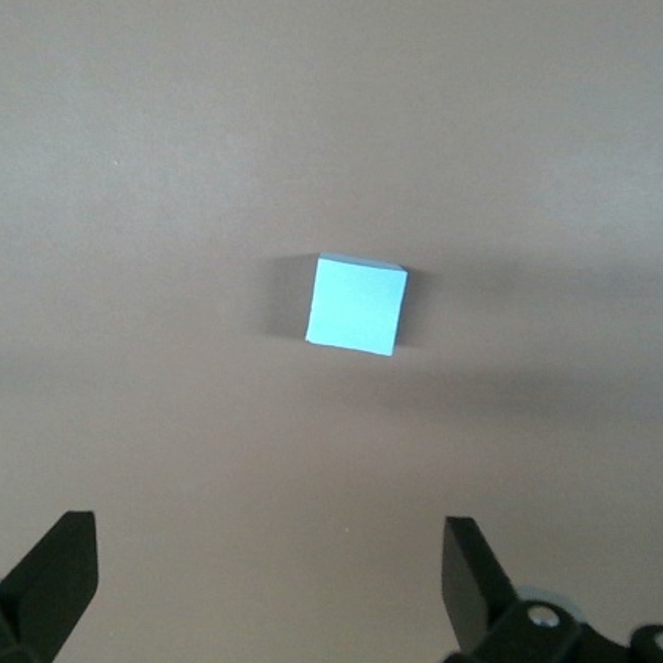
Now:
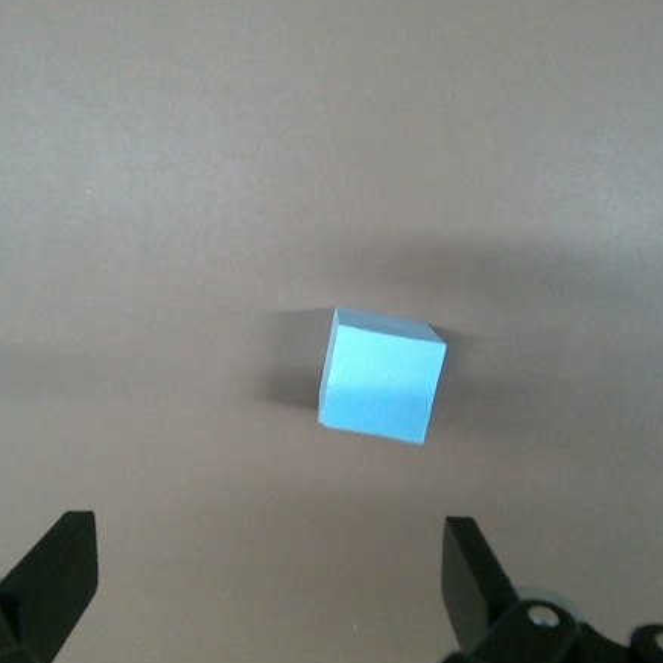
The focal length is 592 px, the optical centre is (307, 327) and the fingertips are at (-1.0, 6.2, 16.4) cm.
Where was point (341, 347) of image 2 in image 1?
[322, 277]
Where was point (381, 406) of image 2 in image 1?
[356, 324]
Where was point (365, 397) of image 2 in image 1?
[343, 317]
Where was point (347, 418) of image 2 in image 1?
[329, 335]
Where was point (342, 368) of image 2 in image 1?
[324, 294]
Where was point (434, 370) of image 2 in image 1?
[398, 292]
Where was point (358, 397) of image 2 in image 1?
[337, 317]
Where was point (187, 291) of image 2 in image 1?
[196, 242]
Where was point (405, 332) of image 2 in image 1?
[375, 265]
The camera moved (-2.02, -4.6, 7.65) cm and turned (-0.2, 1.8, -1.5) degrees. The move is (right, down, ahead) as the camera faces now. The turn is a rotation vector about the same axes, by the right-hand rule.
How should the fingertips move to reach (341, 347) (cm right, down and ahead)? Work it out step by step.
Same point in image 1: (322, 277)
Lens distortion: small
With the camera's turn undone = (322, 277) rotated by (0.2, -1.8, 1.5) degrees = (305, 275)
Disparity in y = 275 - 347 = -72 px
Pixels from centre = 275 - 327 = -52 px
Depth = (focal length × move down - pixels from centre × move ahead) / disparity = (592 × (-4.6) - (-52) × 7.65) / (-72) = (-2723.2 - (-397.8)) / (-72) = -2325.4 / (-72) = 32.3 cm
Right of the camera = (x - centre x) × depth / focal length = (341 - 307) × 32.3 / 592 = 1.9 cm
Down from the camera = (y - centre y) × depth / focal length = (347 - 327) × 32.3 / 592 = 1.1 cm
From the fingertips = (right, down, depth) - fingertips = (1.9, 1.1, 32.3) - (-1.0, 6.2, 16.4) = (2.9, -5.1, 15.9) cm
Would closing now pinch that exact spot? no
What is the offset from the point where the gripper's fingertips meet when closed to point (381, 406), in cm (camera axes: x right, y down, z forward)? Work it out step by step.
Same point in image 1: (356, 324)
Lens distortion: small
With the camera's turn undone = (356, 324) rotated by (0.2, -1.8, 1.5) degrees = (337, 323)
Disparity in y = 323 - 406 = -83 px
Pixels from centre = 323 - 327 = -4 px
Depth = (focal length × move down - pixels from centre × move ahead) / disparity = (592 × (-4.6) - (-4) × 7.65) / (-83) = (-2723.2 - (-30.6)) / (-83) = -2692.6 / (-83) = 32.4 cm
Right of the camera = (x - centre x) × depth / focal length = (381 - 307) × 32.4 / 592 = 4.0 cm
Down from the camera = (y - centre y) × depth / focal length = (406 - 327) × 32.4 / 592 = 4.3 cm
From the fingertips = (right, down, depth) - fingertips = (4.0, 4.3, 32.4) - (-1.0, 6.2, 16.4) = (5.0, -1.9, 16.0) cm
Would closing now pinch that exact spot? no
